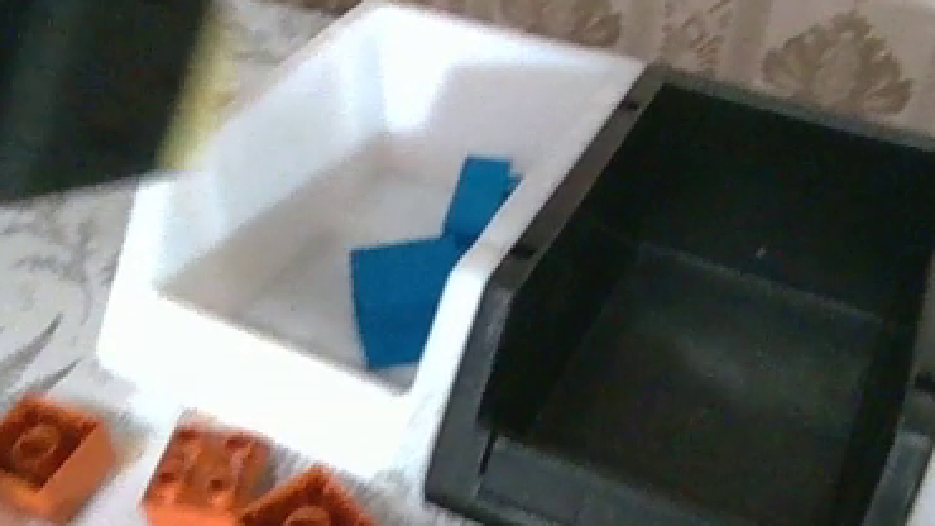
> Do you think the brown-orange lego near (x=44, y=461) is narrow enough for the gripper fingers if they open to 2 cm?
No
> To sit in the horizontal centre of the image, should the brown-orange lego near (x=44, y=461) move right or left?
Right
